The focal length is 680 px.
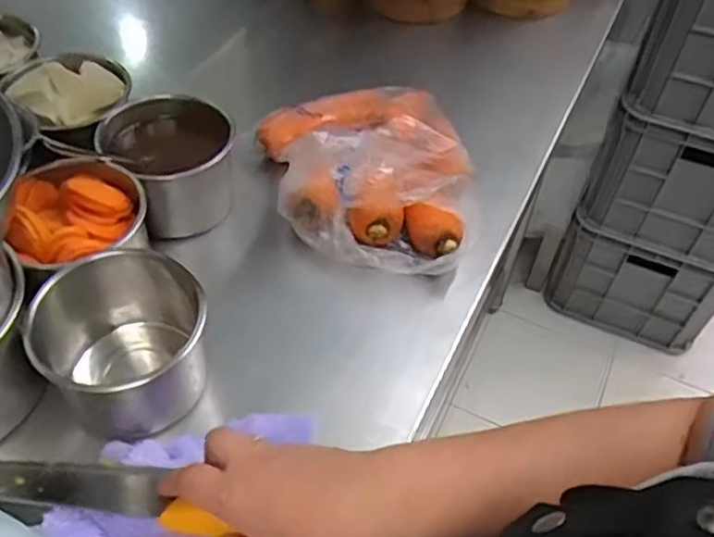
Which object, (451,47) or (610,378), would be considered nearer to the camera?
(451,47)

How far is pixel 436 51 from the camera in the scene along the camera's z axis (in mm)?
1002

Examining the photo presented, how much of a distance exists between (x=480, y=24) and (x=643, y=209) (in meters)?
0.60

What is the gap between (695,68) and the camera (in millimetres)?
1149

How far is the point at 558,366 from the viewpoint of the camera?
1.60 metres

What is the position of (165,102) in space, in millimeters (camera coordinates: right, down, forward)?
(-178, -154, 628)

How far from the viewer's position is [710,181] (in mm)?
1259

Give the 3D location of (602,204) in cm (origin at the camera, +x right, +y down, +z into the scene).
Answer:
(51.2, -13.4, 141.3)

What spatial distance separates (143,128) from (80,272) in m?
0.20

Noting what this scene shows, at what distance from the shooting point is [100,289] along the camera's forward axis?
19.70 inches

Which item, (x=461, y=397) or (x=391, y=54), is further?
(x=461, y=397)

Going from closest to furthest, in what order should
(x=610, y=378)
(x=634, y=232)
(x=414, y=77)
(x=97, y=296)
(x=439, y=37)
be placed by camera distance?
1. (x=97, y=296)
2. (x=439, y=37)
3. (x=414, y=77)
4. (x=634, y=232)
5. (x=610, y=378)

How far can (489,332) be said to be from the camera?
1.59 meters

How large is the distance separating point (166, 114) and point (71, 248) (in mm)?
180

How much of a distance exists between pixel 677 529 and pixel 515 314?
1422 millimetres

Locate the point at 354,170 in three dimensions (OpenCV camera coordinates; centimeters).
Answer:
(-0.2, -8.2, 56.7)

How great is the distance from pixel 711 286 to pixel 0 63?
135.6cm

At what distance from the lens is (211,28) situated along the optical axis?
4.960 feet

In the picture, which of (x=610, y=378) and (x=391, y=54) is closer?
(x=391, y=54)

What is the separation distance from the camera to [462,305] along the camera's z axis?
24.51 inches

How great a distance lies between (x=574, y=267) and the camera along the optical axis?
1.50m

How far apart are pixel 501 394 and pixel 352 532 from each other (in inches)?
45.88

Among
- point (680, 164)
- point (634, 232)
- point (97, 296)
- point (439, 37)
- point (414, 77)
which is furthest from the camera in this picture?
point (634, 232)
